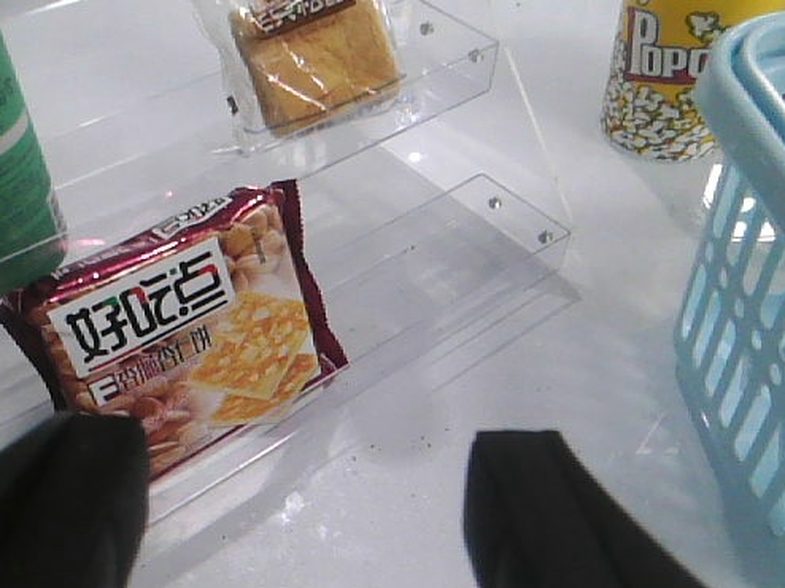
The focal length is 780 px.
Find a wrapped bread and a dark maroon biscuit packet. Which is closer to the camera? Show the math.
Wrapped bread: at (309, 48), depth: about 40.7 cm
Dark maroon biscuit packet: at (183, 331), depth: about 35.6 cm
Compare the depths: 35.6 < 40.7
Closer to the camera: dark maroon biscuit packet
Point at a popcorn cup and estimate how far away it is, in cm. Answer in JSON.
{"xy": [676, 45], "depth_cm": 51.2}
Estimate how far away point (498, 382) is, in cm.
44.4
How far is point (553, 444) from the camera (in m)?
0.108
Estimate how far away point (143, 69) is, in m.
0.698
